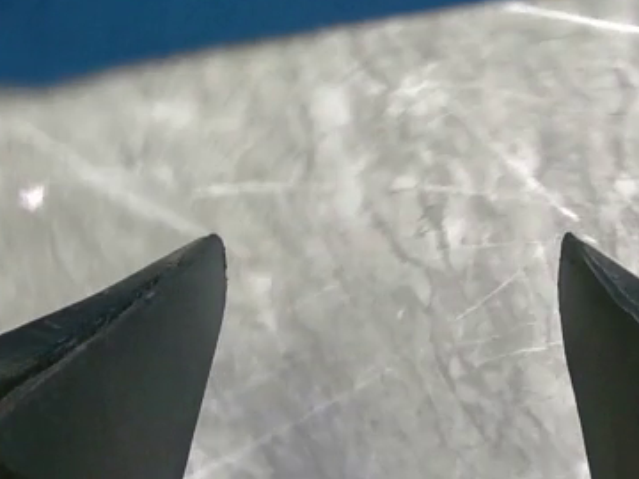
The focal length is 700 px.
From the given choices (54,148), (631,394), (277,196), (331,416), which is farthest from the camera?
(331,416)

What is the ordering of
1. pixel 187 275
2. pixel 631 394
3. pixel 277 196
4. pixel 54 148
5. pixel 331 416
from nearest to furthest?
pixel 631 394 < pixel 187 275 < pixel 54 148 < pixel 277 196 < pixel 331 416

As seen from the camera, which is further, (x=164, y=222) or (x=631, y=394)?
(x=164, y=222)

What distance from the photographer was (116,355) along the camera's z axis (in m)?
0.103

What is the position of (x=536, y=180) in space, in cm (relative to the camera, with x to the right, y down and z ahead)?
(9.0, -2.4, 28.0)

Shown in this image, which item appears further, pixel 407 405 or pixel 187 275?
pixel 407 405

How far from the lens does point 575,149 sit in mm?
282

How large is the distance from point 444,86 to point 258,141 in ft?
0.242

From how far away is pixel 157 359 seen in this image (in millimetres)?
118

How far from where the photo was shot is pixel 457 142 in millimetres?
266

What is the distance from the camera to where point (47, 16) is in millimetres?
216

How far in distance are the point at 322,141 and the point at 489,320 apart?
0.344 ft

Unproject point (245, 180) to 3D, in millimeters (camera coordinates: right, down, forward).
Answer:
(-25, -21, 248)

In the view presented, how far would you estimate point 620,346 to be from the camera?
0.101 meters

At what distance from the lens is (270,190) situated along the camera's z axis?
0.251 metres

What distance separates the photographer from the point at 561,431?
1.029ft

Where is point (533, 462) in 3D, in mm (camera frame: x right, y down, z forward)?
(96, 100, 313)

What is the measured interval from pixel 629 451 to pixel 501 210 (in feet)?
0.615

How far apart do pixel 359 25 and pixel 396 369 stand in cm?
13.4

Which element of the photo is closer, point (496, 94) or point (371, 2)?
point (371, 2)

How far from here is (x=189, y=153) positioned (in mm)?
241

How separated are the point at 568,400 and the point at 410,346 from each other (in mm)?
87
